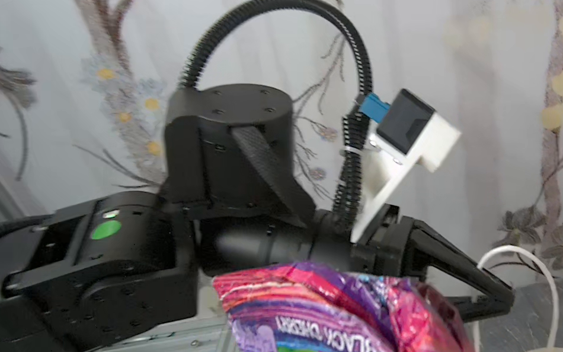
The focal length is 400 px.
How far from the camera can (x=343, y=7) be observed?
471 millimetres

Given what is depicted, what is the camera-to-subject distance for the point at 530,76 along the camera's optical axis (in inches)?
18.23

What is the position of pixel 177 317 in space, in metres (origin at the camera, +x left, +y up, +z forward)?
(0.056, -0.078, 0.272)

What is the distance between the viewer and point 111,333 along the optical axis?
27.2 cm

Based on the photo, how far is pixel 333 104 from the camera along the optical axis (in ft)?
1.76

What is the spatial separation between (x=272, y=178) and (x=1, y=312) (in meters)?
0.14

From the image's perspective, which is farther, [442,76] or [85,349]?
[442,76]

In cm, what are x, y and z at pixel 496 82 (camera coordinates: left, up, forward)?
(-28.3, 11.7, 47.6)

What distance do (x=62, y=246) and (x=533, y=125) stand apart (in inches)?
20.78

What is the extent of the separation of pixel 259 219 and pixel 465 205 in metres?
0.43

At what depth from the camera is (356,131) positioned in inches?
9.90

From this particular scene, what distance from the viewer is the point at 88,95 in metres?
0.58

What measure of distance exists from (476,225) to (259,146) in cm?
50.2

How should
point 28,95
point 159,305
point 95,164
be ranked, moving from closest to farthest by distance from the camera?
point 159,305 < point 28,95 < point 95,164

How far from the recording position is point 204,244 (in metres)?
0.28

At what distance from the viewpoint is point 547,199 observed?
1.807 ft

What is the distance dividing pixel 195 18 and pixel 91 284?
340mm

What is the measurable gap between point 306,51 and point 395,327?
447 millimetres

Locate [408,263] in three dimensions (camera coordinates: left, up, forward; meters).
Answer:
(-0.079, -0.051, 0.240)

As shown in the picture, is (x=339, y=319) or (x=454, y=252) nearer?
(x=339, y=319)

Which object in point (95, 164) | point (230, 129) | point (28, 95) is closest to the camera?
point (230, 129)

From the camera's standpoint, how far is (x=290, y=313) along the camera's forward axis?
116mm

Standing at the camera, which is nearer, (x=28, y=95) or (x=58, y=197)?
(x=28, y=95)
